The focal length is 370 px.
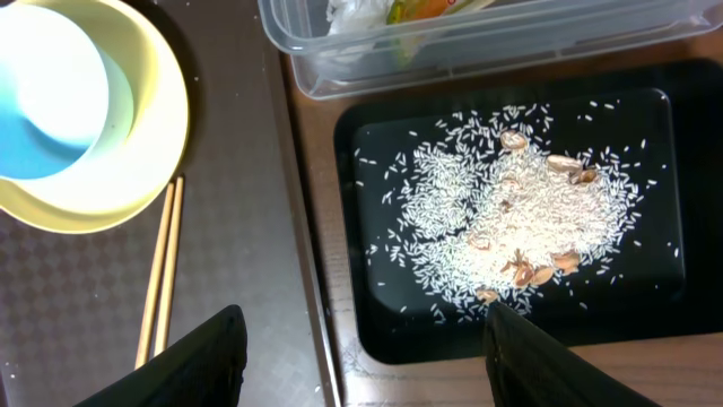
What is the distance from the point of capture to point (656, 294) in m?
0.286

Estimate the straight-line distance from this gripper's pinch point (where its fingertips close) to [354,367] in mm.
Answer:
231

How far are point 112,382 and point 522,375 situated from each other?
35.7cm

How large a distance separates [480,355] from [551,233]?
108mm

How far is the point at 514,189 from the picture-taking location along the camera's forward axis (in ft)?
0.929

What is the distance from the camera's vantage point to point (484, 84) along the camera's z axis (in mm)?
283

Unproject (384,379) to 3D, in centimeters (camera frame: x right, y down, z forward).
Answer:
(2.2, 14.7, 30.2)

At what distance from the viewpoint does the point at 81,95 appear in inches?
11.64

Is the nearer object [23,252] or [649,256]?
[649,256]

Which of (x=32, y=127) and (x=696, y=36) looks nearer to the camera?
(x=696, y=36)

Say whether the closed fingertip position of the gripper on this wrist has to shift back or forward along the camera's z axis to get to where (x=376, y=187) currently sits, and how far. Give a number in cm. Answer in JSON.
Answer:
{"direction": "forward", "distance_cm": 19.7}

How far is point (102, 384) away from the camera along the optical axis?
30.9cm

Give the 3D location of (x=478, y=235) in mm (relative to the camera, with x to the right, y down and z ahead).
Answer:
(94, 27, 287)

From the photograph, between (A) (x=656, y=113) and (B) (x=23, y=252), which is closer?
(A) (x=656, y=113)

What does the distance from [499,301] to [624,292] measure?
0.097 m

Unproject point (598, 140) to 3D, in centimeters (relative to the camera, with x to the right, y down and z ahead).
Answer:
(18.6, -4.7, 28.1)

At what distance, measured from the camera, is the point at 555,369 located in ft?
0.204

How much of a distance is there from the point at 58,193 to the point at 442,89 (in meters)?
0.323

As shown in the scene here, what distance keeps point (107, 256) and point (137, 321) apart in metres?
0.060

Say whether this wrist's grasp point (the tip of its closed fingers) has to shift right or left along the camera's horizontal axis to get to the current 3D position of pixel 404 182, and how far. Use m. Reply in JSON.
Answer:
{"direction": "right", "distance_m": 0.037}

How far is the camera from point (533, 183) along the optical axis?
282 mm

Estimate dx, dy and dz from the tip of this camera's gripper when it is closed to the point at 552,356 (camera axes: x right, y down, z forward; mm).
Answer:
(35, -7, -29)

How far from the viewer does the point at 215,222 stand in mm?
298

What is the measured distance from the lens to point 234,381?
8.8cm

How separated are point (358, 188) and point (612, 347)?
0.242 m
